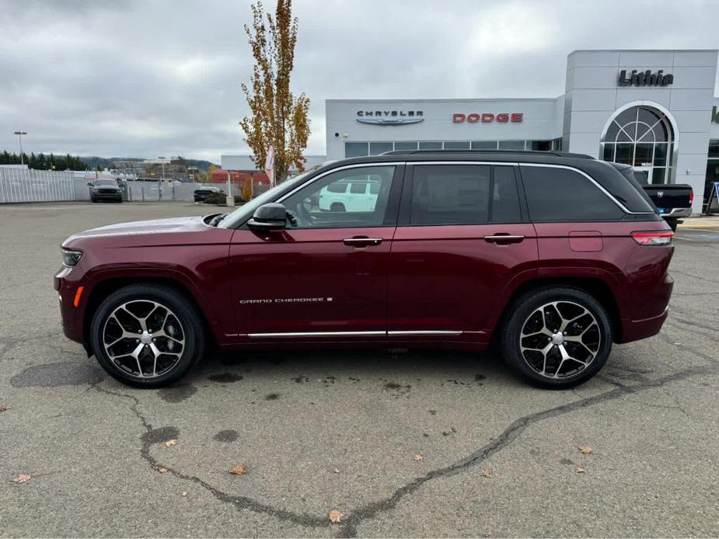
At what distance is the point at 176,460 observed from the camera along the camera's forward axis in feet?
9.60

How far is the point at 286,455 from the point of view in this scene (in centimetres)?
299

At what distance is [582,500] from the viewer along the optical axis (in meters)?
2.58

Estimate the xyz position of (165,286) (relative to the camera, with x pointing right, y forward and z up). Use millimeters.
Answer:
(-1501, 3828, -135)

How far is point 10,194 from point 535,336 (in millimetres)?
37491

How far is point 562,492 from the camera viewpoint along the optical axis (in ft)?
8.68

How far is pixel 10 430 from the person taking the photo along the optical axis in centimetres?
324

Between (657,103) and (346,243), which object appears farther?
(657,103)

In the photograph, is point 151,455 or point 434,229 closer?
point 151,455

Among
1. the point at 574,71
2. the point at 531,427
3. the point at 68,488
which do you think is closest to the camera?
the point at 68,488

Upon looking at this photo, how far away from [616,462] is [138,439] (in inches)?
115

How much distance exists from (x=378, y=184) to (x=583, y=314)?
189 centimetres

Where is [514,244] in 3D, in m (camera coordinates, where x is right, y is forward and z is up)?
(1.18, 3.76, 0.19)

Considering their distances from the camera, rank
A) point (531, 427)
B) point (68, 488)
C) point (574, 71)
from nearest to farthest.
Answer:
1. point (68, 488)
2. point (531, 427)
3. point (574, 71)

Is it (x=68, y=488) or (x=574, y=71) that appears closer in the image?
(x=68, y=488)

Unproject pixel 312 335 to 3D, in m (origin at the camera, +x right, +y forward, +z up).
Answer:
(-0.36, 3.85, -0.52)

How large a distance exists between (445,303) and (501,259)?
1.75 feet

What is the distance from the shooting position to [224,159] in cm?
5922

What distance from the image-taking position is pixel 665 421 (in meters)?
3.41

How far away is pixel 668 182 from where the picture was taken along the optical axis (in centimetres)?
2433

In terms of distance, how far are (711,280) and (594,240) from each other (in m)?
6.08

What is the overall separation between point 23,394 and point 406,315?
3.00 meters

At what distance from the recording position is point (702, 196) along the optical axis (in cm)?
2477
